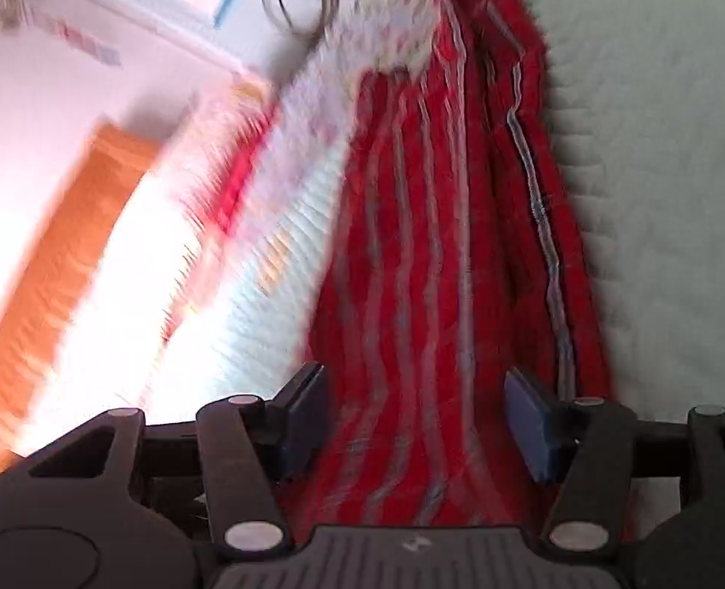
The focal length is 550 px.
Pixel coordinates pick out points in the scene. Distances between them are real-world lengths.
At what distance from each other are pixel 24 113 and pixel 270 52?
1.110m

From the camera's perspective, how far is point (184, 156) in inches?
50.40

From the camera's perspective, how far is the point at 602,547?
0.178ft

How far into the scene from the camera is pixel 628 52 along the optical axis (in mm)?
209

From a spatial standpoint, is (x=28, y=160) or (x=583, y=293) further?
(x=28, y=160)

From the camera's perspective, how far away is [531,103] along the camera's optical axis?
9.54 inches

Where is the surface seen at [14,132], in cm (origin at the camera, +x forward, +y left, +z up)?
(165.7, 129.4, 55.6)

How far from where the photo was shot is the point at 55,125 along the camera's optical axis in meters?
1.762

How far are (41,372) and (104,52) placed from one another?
1428 millimetres

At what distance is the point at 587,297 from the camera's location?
0.575ft

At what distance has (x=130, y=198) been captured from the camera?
162.0 cm

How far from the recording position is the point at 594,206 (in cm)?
19.5

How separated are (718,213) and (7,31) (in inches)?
98.16

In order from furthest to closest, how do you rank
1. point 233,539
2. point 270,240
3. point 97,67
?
point 97,67 > point 270,240 > point 233,539

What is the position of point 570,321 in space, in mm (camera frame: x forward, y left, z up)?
(172, -68, -9)

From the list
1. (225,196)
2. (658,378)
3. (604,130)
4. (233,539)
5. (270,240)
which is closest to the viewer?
(233,539)

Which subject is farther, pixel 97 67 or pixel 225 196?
pixel 97 67

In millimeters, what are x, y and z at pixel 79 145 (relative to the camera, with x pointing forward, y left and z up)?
(1800, 1066, 527)

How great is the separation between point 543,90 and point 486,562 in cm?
25.3

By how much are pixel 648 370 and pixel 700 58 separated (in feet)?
0.399

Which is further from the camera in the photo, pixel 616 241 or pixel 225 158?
pixel 225 158

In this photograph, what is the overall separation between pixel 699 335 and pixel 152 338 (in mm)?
1092

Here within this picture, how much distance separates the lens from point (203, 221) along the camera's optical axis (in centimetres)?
122.2
